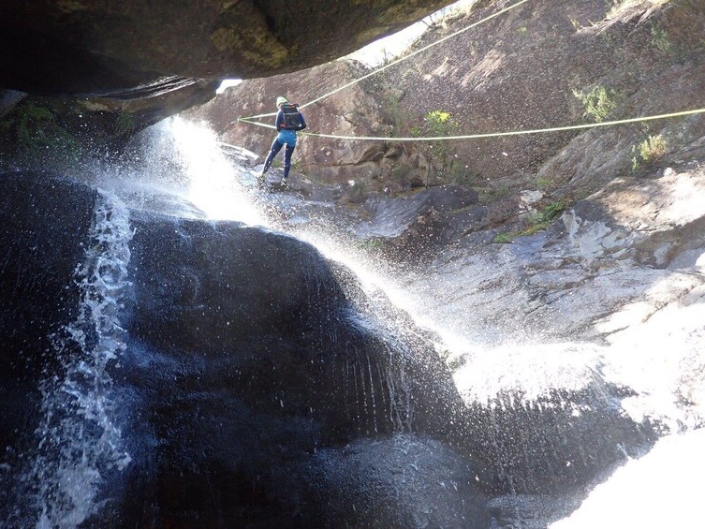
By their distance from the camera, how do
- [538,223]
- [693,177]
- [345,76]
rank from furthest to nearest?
[345,76] → [538,223] → [693,177]

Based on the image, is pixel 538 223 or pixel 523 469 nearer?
pixel 523 469

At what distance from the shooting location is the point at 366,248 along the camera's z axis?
10.2 m

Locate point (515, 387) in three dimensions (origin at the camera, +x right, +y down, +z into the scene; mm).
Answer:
(1559, 1174, 5083)

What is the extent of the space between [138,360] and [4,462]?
1133 mm

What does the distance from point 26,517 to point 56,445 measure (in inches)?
18.9

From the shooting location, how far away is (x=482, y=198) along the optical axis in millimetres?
11276

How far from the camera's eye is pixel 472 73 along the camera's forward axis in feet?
49.9

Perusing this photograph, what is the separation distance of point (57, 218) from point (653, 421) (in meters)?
5.65

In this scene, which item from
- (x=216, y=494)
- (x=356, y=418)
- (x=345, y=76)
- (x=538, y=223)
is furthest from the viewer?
(x=345, y=76)

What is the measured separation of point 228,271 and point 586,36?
12380mm

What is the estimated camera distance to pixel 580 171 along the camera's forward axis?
1037 cm

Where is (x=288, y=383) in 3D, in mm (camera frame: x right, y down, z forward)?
(-574, 1073, 4798)

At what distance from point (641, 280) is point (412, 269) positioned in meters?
3.80

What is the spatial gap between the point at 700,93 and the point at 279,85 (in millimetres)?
10704

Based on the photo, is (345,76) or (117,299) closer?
(117,299)

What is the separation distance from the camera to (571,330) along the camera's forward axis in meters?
6.54

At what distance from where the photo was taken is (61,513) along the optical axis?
12.0 feet

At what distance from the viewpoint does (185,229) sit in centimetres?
534

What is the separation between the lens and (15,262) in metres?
4.42

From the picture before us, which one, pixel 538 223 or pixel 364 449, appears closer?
pixel 364 449

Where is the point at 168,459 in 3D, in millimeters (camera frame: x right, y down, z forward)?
(-1402, 1488, 4065)

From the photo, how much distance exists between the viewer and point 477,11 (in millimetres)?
17196
